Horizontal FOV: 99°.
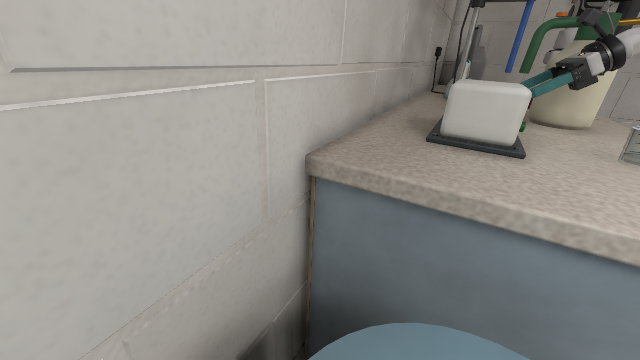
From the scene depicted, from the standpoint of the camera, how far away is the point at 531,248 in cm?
32.4

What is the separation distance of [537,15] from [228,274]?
1.776 metres

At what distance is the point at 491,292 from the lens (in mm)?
367

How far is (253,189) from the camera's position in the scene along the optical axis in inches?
13.23

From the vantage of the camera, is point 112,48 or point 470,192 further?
point 470,192

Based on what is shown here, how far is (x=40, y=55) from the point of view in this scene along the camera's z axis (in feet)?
0.481

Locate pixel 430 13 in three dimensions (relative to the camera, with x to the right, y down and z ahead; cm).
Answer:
(39.0, -58.8, 96.1)

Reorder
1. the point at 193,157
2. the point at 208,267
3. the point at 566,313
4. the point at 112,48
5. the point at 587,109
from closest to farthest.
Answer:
the point at 112,48 → the point at 193,157 → the point at 208,267 → the point at 566,313 → the point at 587,109

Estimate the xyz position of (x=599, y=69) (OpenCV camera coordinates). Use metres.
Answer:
(0.517, -0.205, 0.504)

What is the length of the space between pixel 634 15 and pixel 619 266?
0.987m

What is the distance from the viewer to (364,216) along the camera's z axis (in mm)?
423

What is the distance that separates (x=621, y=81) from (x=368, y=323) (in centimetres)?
167.2

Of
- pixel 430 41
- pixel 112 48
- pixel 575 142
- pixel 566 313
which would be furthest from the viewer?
pixel 430 41

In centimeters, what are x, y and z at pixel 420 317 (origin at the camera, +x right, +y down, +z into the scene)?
(16.2, 22.2, 44.0)

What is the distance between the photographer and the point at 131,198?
0.208m

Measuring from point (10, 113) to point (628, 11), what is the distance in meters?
1.343

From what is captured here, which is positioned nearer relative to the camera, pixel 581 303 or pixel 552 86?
pixel 581 303

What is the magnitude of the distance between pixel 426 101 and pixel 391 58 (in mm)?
357

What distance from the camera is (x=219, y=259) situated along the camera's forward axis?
31.6cm

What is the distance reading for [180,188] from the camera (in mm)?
244

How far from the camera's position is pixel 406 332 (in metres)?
0.297

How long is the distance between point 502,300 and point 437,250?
0.101m

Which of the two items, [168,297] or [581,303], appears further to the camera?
[581,303]
